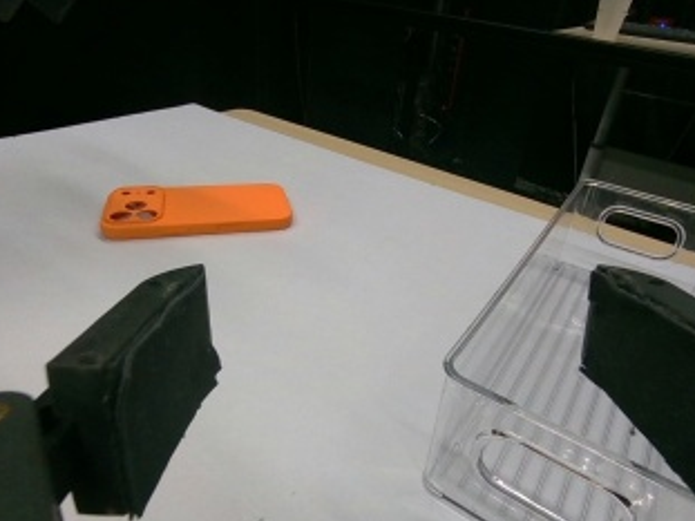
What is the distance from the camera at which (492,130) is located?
6.076 feet

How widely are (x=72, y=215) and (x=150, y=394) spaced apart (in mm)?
399

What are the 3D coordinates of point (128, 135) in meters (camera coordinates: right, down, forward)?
(-0.261, -0.150, 0.584)

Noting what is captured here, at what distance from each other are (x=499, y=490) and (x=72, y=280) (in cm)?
29.7

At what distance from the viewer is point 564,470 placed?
223 millimetres

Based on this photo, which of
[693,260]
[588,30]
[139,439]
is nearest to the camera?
[139,439]

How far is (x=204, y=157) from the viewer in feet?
1.769

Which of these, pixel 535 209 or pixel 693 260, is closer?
pixel 693 260

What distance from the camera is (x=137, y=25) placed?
1.267 metres

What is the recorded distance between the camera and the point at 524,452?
230 mm

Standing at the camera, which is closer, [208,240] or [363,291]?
[363,291]

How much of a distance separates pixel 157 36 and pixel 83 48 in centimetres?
24.2

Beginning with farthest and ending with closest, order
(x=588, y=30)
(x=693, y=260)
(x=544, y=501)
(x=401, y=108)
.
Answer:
(x=401, y=108)
(x=588, y=30)
(x=693, y=260)
(x=544, y=501)

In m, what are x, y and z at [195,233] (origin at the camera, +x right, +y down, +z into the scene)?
(-0.123, -0.022, 0.397)

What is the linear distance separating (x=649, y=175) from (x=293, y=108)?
1196 millimetres

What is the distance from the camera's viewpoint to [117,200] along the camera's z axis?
16.15 inches

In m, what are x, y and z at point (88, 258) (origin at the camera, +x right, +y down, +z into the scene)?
(-0.190, -0.002, 0.358)

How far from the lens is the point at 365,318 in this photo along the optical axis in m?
0.322

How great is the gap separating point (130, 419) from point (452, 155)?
2.203 meters

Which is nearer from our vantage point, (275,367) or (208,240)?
(275,367)

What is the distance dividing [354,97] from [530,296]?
150.0cm

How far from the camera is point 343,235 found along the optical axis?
413mm

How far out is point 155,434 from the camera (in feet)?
0.237
